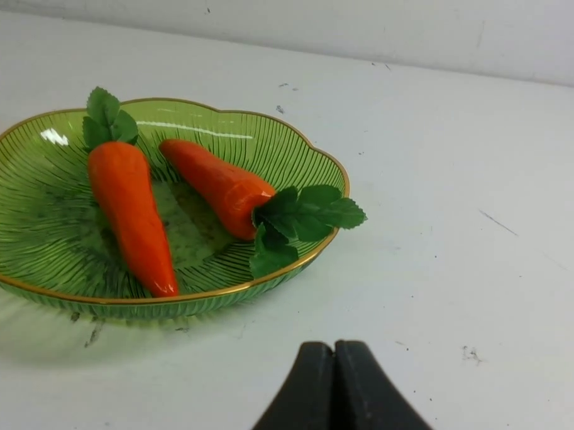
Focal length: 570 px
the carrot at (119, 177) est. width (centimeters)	3.7
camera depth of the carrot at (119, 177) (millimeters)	373
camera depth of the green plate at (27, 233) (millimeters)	368
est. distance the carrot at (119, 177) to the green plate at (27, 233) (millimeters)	68
